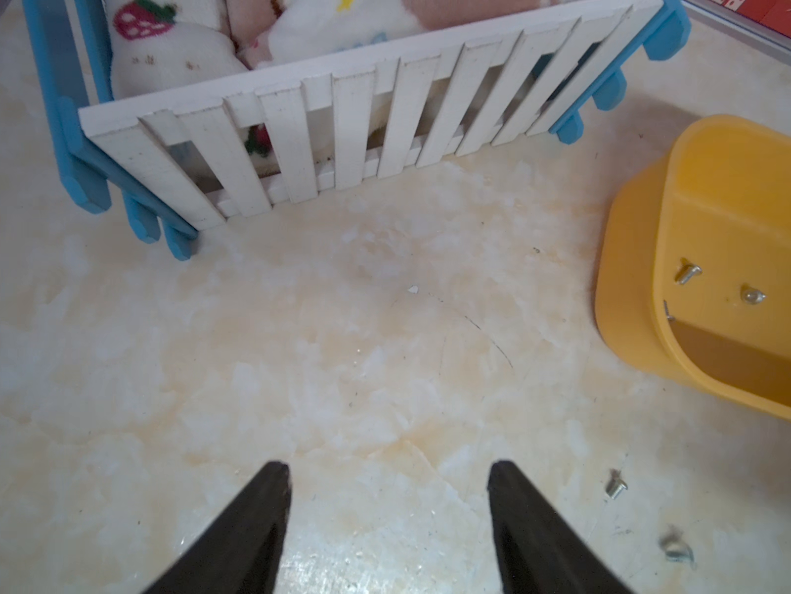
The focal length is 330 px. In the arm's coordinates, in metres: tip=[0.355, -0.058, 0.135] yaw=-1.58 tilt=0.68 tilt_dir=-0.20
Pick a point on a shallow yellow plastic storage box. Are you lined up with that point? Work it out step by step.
Shallow yellow plastic storage box: at (725, 310)
Where the gripper would land if lowered vertically: (356, 416)
Offset right in the image ~ 0.285 m
Offset up in the image ~ 0.069 m
Image right, in the arm's axes = (cos(yaw), sin(yaw)) = (cos(-1.58), sin(-1.58)) = (-0.009, -1.000)
Image up, in the arm's axes = (-sin(yaw), cos(yaw)) = (1.000, -0.009)
Move = offset right * image right + offset up * image up = 0.285 * (-0.009, -1.000) + 0.069 * (1.000, -0.009) = (0.066, -0.286) m
Target = tip + move = (0.355, -0.058) + (0.066, -0.286) = (0.421, -0.344) m
Length of the move = sqrt(0.066**2 + (-0.286)**2) = 0.294 m
Lined up (within 0.02 m)? 0.294 >= 0.02, so no
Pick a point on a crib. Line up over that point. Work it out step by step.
Crib: at (566, 46)
Where the gripper would land if lowered vertically: (356, 416)
Offset right in the image ~ 0.100 m
Offset up in the image ~ 0.183 m
Image right, in the arm's axes = (cos(yaw), sin(yaw)) = (cos(-1.58), sin(-1.58)) = (-0.009, -1.000)
Image up, in the arm's axes = (-sin(yaw), cos(yaw)) = (1.000, -0.009)
Move = offset right * image right + offset up * image up = 0.100 * (-0.009, -1.000) + 0.183 * (1.000, -0.009) = (0.182, -0.102) m
Target = tip + move = (0.355, -0.058) + (0.182, -0.102) = (0.537, -0.160) m
Length of the move = sqrt(0.182**2 + (-0.102)**2) = 0.209 m
Lined up before moving (within 0.02 m)? 0.209 >= 0.02, so no
